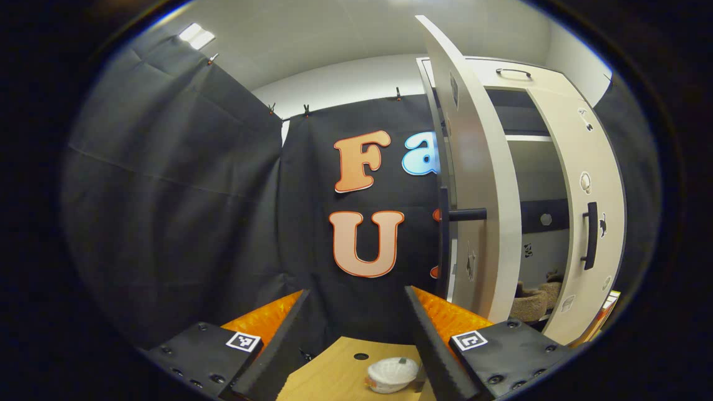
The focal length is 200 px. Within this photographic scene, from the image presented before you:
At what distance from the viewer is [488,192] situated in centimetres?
12.9

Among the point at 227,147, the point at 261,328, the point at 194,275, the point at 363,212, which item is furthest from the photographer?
the point at 363,212

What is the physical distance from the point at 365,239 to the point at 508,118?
0.76 m

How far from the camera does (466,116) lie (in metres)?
0.16

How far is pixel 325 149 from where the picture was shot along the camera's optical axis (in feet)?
3.07

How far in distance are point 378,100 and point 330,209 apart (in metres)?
0.66

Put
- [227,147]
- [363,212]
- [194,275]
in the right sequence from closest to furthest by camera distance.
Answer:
1. [194,275]
2. [227,147]
3. [363,212]

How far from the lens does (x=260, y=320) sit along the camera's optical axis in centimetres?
8.7

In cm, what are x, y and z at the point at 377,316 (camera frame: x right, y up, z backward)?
(9.7, -62.0, -79.1)

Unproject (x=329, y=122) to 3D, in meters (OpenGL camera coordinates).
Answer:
(-0.143, 0.460, -0.960)

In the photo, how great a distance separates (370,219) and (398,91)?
72.5 cm

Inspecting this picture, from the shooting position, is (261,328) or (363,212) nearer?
(261,328)

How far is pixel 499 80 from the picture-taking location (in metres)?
0.32

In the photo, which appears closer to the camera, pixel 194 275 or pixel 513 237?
pixel 513 237

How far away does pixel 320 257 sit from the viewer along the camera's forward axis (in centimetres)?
89.5

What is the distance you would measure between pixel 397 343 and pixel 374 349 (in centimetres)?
12.4

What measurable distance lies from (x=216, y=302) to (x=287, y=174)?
2.310 feet

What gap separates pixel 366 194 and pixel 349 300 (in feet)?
1.89

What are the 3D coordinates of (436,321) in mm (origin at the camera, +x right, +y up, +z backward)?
(46, -79, -88)

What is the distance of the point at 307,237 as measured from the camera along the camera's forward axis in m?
0.91

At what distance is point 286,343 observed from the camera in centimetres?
7.5

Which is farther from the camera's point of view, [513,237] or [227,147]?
[227,147]

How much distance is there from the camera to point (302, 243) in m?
0.89
